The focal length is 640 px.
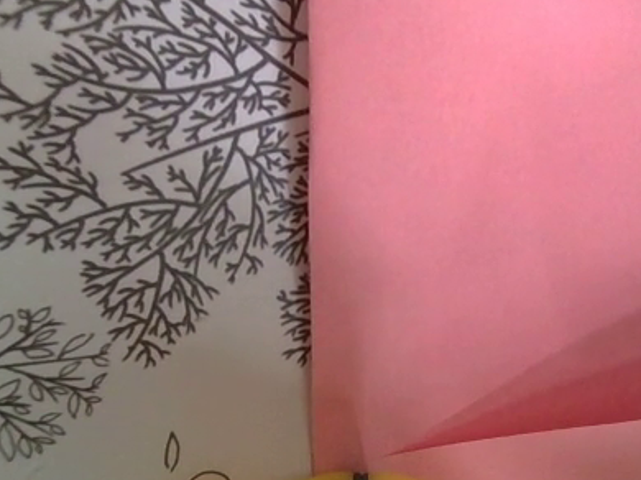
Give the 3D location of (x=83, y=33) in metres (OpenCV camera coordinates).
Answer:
(-0.024, -0.021, 0.068)

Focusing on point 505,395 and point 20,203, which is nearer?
point 20,203

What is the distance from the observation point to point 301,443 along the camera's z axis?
0.289ft

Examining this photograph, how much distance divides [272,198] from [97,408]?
0.032m

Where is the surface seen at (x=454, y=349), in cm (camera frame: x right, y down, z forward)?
(2.0, 1.6, 9.5)

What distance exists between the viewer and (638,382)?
4.45 inches

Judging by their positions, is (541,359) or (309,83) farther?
(541,359)

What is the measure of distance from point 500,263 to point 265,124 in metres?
0.042

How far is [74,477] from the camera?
2.97 inches

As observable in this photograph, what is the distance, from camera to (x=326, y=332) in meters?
0.086

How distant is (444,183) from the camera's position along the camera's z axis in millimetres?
88

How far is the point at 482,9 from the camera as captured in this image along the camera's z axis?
0.280 ft

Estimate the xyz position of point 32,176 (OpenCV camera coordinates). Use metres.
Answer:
(-0.030, -0.007, 0.068)

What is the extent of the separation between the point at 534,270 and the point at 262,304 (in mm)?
44

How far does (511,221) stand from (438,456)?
0.038 metres

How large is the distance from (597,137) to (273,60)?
0.176 ft

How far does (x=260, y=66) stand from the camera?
0.250 ft

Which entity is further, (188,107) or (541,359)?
(541,359)

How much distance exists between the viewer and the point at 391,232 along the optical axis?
0.087 m

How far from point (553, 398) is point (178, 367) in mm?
63

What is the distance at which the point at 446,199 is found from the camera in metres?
0.089
